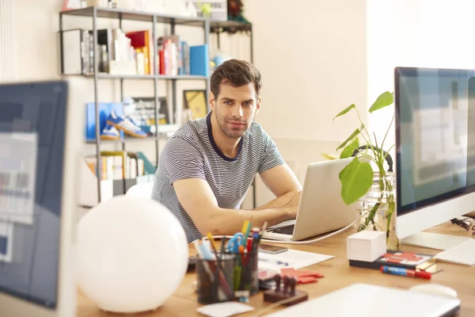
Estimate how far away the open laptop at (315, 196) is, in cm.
193.8
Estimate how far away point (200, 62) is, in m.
4.691
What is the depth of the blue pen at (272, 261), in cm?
160.2
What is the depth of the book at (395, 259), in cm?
155.6
